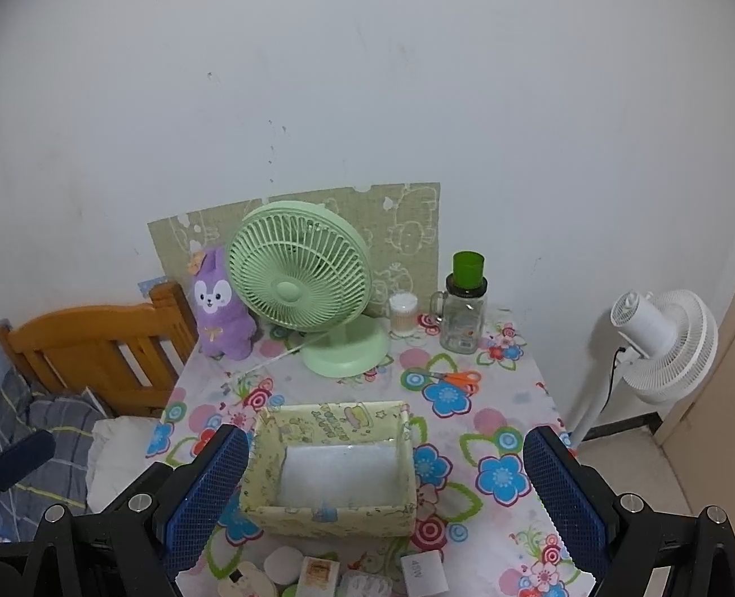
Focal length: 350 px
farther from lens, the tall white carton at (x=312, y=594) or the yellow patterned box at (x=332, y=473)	the yellow patterned box
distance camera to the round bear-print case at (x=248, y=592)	29.2 centimetres
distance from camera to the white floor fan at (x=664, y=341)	55.5 centimetres
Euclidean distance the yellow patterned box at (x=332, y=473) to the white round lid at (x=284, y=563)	14.9 centimetres
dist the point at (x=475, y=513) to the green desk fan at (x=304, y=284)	38.0 centimetres
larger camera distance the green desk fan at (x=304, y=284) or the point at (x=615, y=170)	the point at (x=615, y=170)
